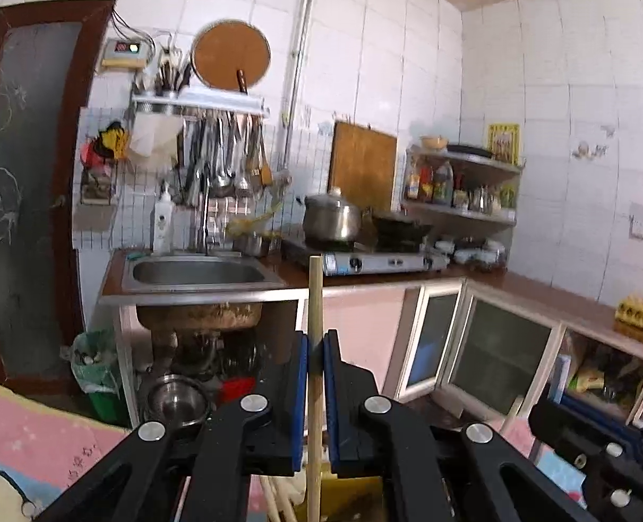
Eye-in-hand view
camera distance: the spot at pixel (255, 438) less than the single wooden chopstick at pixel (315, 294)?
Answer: yes
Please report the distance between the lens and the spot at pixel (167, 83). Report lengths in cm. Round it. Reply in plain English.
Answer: Relative to the camera, the spot at pixel (167, 83) sits at a depth of 107 cm.
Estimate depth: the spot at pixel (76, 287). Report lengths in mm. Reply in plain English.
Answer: In camera coordinates, the spot at pixel (76, 287) has a depth of 1128 mm.
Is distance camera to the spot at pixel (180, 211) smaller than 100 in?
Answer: yes
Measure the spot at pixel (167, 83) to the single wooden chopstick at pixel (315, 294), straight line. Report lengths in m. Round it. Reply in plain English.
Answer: The spot at pixel (167, 83) and the single wooden chopstick at pixel (315, 294) are 1.33 m apart.
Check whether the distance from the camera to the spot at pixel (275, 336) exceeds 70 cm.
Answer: yes
